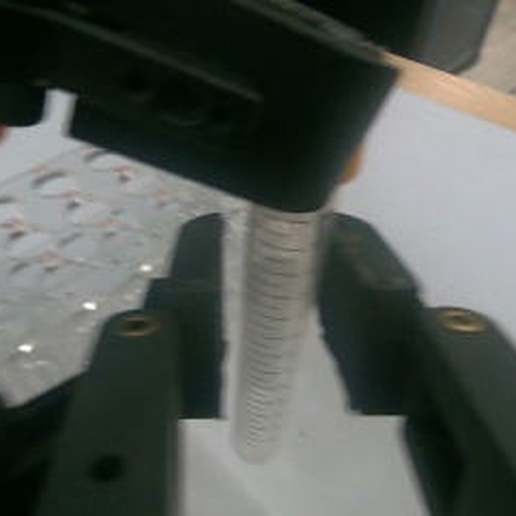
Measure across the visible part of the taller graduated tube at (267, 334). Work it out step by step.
Actual size ≈ 1.2 cm
Endpoints: (242, 333), (302, 337)
Apparent size = sqrt((302 - 242)^2 + (337 - 333)^2) = 60 px
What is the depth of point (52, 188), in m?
0.18
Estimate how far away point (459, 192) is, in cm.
29.2
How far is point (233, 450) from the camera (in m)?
0.18
